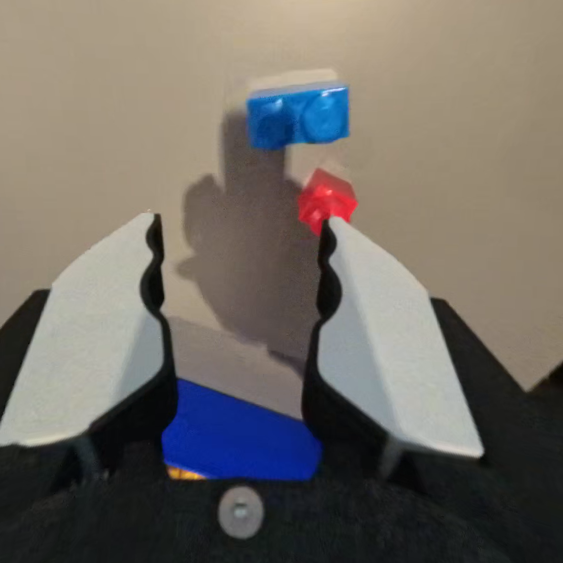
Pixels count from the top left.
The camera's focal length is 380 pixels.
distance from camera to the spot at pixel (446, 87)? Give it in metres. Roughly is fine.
0.26 m.

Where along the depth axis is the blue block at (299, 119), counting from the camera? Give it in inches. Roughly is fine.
9 in.

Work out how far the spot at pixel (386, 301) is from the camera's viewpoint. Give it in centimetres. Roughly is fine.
9 cm.

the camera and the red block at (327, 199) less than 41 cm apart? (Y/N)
Y.

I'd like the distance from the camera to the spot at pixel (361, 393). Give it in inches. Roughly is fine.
3 in.

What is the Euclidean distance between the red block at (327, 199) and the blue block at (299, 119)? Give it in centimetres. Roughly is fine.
6 cm.

